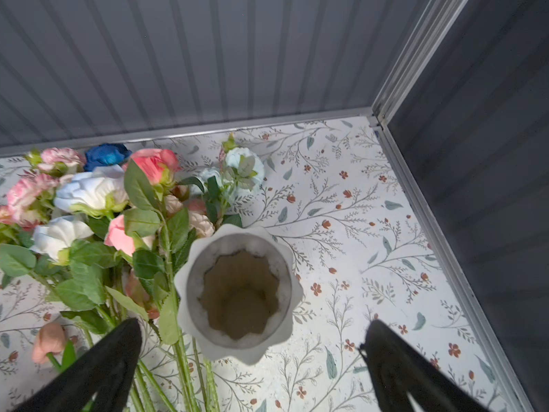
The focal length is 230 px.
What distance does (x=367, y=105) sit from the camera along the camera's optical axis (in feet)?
1.878

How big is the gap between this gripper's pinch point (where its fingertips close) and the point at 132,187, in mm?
241

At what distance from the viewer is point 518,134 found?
341 mm

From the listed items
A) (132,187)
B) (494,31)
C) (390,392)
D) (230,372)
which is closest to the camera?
(390,392)

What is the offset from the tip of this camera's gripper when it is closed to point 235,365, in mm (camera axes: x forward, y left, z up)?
(218, 44, -154)

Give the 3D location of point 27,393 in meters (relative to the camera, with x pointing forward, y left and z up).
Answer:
(0.273, 0.321, -0.229)

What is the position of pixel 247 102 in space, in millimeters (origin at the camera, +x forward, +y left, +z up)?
(488, 62, 210)

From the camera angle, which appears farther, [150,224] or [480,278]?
[480,278]

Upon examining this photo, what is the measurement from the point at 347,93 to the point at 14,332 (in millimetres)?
709

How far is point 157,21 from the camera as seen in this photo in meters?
0.326

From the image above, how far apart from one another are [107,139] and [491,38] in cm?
67.5

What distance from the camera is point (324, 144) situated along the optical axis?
19.40 inches

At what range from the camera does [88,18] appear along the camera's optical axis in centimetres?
30.2

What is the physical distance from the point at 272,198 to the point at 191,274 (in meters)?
0.300

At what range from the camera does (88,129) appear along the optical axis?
45.3 centimetres

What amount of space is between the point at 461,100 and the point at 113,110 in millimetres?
630

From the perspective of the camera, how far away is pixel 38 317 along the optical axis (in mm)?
308

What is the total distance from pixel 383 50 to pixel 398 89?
9.0 centimetres

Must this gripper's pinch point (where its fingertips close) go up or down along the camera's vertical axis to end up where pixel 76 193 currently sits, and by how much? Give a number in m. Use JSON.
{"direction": "up", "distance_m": 0.063}

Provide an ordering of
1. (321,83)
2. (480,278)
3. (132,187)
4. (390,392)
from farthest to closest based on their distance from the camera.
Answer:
(321,83) > (480,278) > (132,187) > (390,392)

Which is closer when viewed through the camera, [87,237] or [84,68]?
[87,237]

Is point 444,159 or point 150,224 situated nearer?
point 150,224

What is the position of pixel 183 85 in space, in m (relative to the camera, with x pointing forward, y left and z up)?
(0.423, 0.177, 0.217)

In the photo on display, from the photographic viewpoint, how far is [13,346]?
0.290 m

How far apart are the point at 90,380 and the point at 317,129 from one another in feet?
1.679

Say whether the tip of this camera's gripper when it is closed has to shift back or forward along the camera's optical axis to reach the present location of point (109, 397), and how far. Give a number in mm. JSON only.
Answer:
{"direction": "back", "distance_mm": 22}

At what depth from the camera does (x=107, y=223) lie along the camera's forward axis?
0.953 feet
